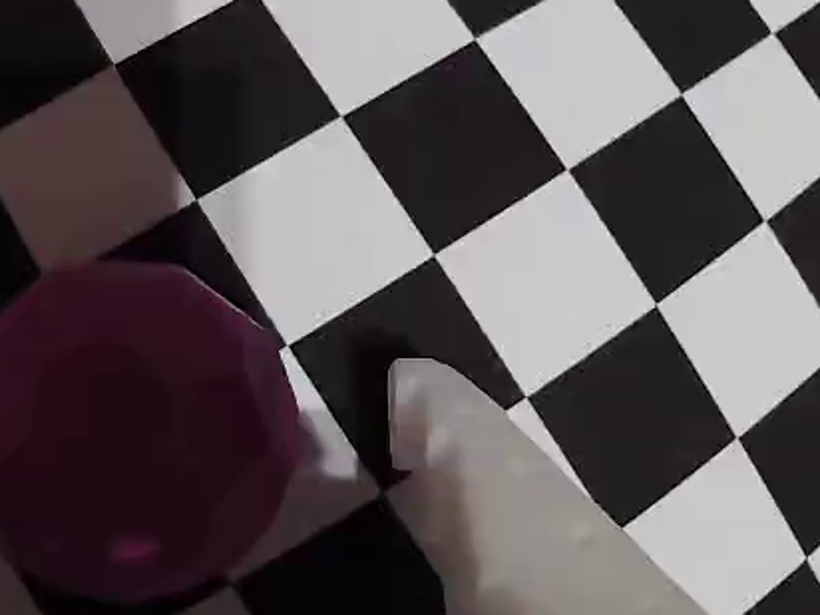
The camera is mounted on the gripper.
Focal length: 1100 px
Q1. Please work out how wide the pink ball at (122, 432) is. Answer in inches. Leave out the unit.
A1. 1.2

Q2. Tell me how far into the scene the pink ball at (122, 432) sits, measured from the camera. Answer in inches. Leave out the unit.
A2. 3.7

